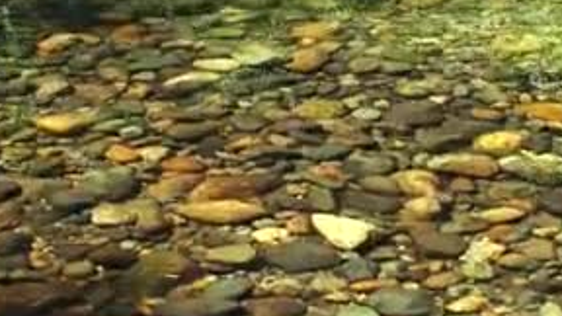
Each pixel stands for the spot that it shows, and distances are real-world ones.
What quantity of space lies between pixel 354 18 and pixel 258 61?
745mm

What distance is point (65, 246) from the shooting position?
3.74 metres

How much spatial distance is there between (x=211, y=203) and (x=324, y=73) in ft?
4.22

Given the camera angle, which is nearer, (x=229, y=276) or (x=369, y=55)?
(x=229, y=276)

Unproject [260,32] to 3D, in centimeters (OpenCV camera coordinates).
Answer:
(-9, -54, 563)

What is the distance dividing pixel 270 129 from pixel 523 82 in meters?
1.10

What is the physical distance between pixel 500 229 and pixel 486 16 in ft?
7.32

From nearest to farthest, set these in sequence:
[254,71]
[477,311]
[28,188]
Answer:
[477,311] → [28,188] → [254,71]

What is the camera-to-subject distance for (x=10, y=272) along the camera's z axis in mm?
3594

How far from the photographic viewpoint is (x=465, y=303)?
3.41m

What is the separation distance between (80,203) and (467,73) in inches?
71.9

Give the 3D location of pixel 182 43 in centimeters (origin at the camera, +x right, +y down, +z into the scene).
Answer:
(-41, -48, 547)

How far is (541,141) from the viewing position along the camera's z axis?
4476 mm

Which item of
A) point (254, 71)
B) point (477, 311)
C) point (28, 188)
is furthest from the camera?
point (254, 71)

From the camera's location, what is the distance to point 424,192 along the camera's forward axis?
4079 mm

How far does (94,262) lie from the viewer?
3.64m

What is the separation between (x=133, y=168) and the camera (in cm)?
426

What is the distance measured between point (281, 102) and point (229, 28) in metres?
0.94

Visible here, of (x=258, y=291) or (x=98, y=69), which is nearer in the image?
(x=258, y=291)

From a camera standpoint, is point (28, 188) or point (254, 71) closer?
point (28, 188)

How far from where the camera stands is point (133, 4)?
604 centimetres

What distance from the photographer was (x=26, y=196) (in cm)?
406

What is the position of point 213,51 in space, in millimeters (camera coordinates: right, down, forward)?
(-275, -436, 5375)
